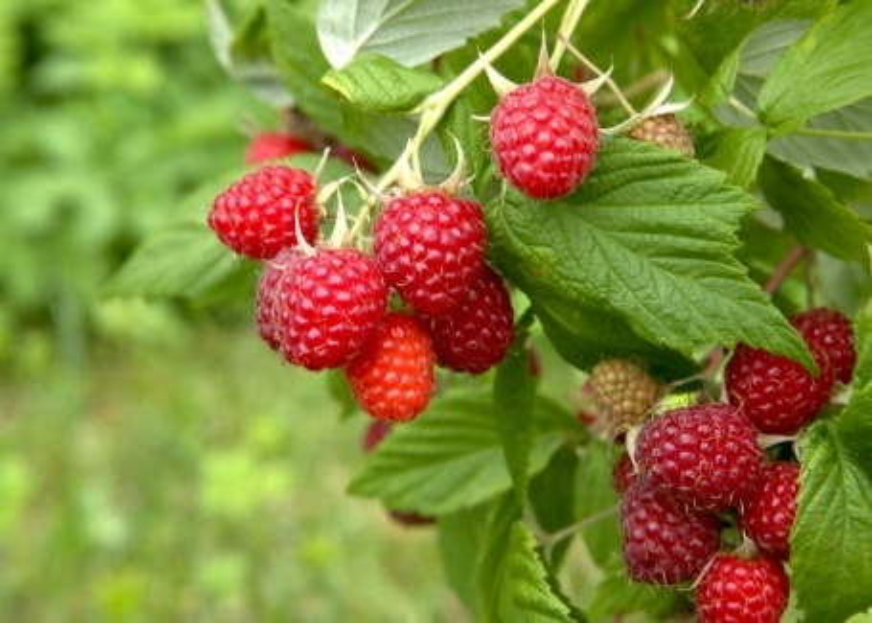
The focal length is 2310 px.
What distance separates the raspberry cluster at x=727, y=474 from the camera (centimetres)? 39.7 centimetres
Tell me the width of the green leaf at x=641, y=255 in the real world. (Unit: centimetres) 3.3 centimetres
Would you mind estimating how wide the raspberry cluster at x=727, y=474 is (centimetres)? 4.3 centimetres
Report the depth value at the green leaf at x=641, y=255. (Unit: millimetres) 402 millimetres
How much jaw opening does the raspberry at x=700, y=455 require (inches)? 0.9 inches
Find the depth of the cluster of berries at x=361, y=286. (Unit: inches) 15.2 inches
